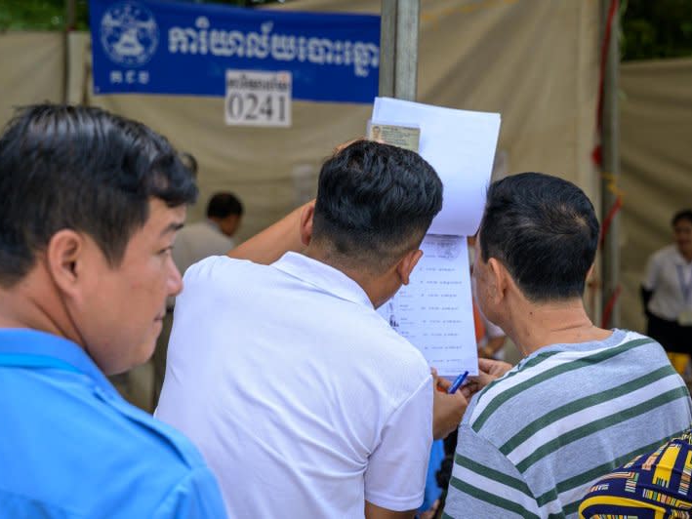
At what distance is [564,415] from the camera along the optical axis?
1.46 meters

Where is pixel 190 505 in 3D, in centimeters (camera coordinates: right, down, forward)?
(-14, 23, 82)

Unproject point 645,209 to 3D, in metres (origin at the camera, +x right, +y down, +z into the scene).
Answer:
(2.53, -0.42, 7.60)

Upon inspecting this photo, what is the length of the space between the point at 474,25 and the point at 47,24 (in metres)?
4.25

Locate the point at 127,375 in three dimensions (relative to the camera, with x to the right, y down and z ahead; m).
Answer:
(-1.46, 0.77, 6.03)

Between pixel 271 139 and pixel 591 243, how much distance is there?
13.4ft

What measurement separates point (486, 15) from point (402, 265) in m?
3.51

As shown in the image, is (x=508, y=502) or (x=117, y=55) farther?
(x=117, y=55)

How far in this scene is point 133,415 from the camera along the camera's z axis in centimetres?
85

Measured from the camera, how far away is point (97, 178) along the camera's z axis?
2.96 feet

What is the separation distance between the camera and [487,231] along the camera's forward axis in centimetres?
169

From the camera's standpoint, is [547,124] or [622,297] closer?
[547,124]

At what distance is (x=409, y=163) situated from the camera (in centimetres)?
160

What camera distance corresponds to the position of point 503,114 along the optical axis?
191 inches

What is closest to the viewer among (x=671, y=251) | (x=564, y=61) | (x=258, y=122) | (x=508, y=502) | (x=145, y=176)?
(x=145, y=176)

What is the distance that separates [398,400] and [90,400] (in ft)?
2.28

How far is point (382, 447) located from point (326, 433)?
4.0 inches

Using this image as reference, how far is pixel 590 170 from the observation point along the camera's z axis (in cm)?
437

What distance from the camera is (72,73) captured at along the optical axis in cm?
533

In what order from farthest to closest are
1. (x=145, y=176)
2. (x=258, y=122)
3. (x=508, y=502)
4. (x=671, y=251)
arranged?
(x=671, y=251), (x=258, y=122), (x=508, y=502), (x=145, y=176)

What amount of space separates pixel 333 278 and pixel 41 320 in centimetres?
72

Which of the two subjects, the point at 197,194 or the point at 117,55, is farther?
the point at 117,55

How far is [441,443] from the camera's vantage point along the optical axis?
8.19 ft
